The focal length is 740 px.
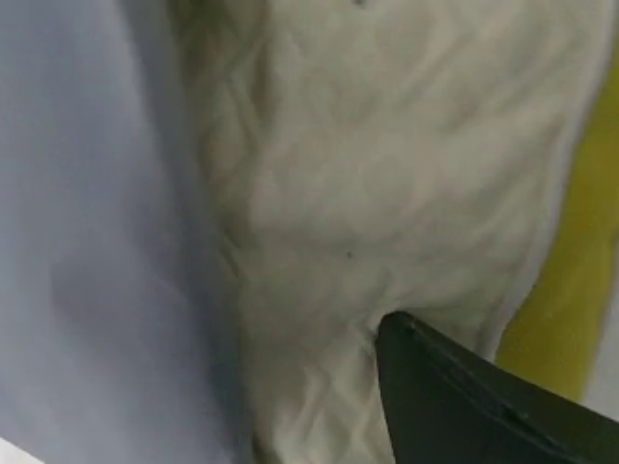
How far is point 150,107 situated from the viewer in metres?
0.151

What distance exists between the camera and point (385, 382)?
0.483 feet

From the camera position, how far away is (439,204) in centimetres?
13.6

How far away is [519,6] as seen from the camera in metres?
0.122

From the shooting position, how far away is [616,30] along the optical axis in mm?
125

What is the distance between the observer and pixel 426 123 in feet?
0.437

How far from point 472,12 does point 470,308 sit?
0.053 metres

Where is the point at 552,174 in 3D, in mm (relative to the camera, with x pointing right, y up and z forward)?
(41, 10, 132)

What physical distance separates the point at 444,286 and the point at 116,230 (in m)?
0.078

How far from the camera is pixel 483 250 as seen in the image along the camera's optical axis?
5.41 inches

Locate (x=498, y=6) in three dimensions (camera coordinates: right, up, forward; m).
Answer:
(0.030, 0.036, 0.122)

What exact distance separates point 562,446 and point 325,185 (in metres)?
0.072

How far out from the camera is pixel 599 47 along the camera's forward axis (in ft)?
0.410

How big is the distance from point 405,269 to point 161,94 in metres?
0.060

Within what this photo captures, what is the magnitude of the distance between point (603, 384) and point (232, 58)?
0.143 meters

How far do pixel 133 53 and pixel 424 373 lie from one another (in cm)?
8.4

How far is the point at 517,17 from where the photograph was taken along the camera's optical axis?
0.123 meters

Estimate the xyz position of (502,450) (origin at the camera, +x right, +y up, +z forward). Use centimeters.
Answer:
(2.3, -2.7, 9.3)
